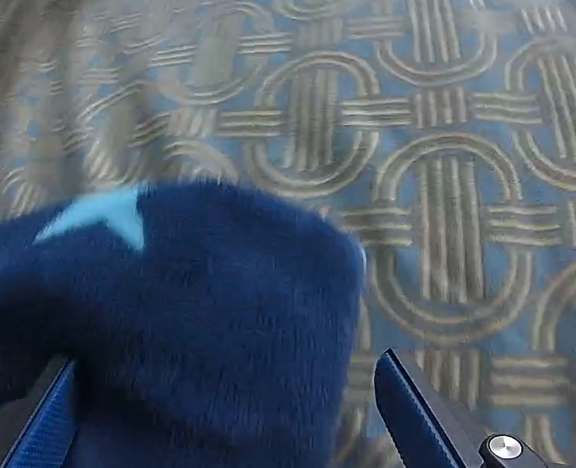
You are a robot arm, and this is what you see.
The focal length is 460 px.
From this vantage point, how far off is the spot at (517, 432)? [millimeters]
Approximately 144mm.
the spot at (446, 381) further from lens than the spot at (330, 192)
No.
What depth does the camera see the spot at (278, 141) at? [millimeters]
Approximately 232mm.
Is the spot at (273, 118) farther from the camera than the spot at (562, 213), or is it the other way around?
The spot at (273, 118).
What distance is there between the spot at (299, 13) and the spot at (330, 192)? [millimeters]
Approximately 138mm.
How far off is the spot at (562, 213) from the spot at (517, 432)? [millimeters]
Approximately 92mm.
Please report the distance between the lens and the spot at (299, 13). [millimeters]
Approximately 274mm.
